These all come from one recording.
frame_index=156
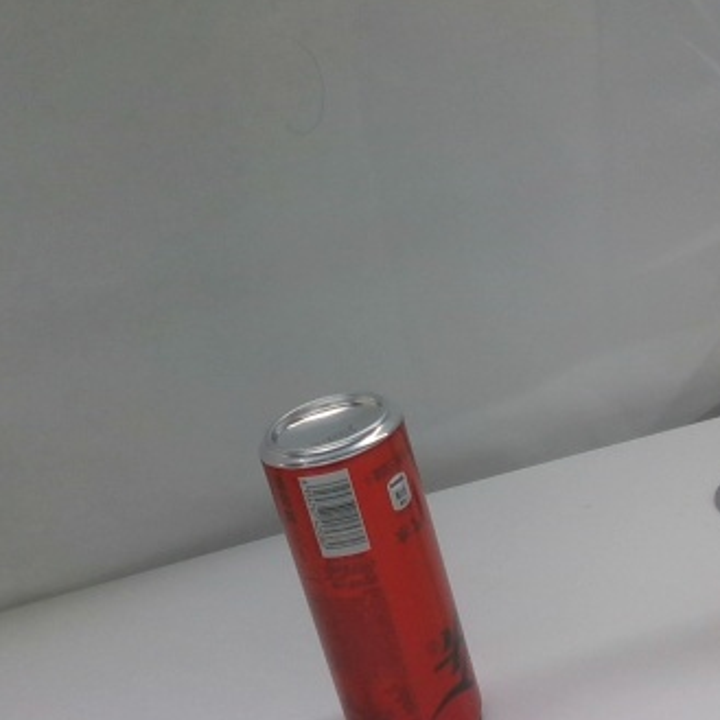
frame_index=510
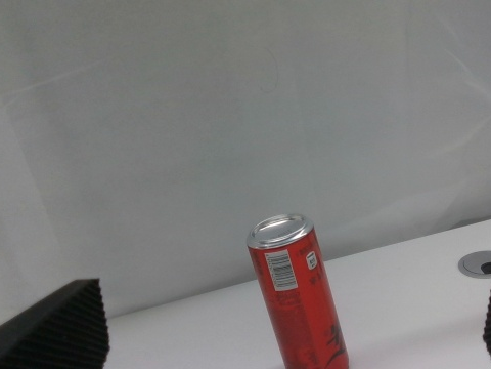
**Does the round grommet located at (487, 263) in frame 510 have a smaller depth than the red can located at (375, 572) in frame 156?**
No.

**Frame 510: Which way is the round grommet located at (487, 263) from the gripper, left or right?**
Right.

